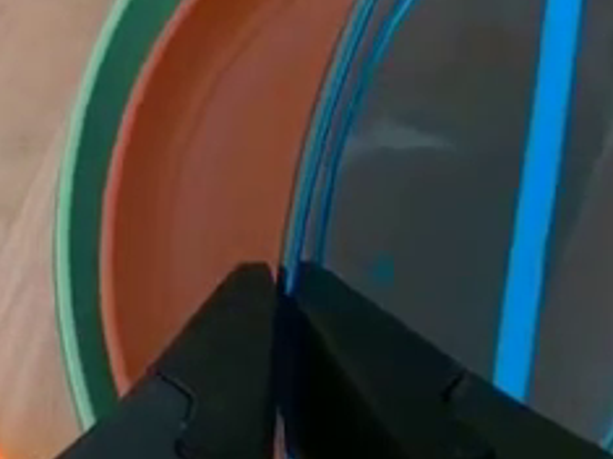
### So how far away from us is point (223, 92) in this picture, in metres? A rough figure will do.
0.18 metres

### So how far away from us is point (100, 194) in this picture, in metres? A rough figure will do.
0.17 metres

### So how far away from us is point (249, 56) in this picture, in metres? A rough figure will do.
0.19 metres

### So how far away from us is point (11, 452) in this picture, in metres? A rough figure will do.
0.20 metres

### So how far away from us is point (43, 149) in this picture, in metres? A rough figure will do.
0.22 metres

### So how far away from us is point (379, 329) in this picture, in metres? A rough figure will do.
0.09 metres

